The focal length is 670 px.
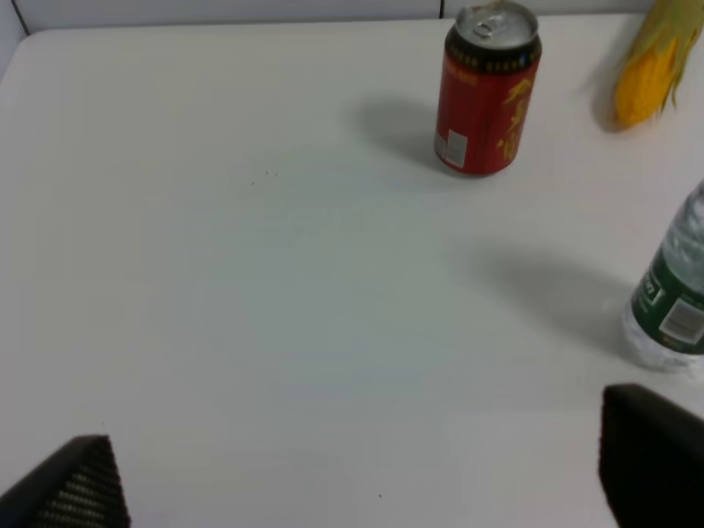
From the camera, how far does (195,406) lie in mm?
382

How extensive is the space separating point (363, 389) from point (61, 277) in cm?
21.2

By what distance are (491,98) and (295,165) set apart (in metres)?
0.15

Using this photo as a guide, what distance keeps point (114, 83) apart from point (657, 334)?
0.46m

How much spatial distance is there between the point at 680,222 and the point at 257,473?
252mm

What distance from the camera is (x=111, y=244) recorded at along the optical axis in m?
0.46

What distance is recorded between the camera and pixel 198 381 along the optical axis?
392 mm

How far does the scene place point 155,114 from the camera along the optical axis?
539 mm

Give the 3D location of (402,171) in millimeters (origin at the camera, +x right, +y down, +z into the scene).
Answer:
(34, -73, 505)

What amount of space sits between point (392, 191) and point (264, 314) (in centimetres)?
13.9

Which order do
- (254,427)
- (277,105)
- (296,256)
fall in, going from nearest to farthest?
(254,427)
(296,256)
(277,105)

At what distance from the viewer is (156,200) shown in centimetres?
48.1

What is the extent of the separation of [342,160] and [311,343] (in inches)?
6.54

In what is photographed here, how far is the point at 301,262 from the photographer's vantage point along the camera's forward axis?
0.45m

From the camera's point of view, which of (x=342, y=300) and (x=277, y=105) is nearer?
(x=342, y=300)

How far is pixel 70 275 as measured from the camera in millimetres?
439

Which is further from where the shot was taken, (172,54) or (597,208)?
(172,54)

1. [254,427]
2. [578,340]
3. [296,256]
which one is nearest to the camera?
[254,427]

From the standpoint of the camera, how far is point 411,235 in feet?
1.52

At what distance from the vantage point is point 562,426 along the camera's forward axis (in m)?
0.38

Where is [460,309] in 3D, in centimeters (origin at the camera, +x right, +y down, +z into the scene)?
(6.5, 2.7, 42.5)

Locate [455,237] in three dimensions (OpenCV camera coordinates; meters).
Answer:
(0.068, -0.021, 0.464)

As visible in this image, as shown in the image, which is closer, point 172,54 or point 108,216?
point 108,216
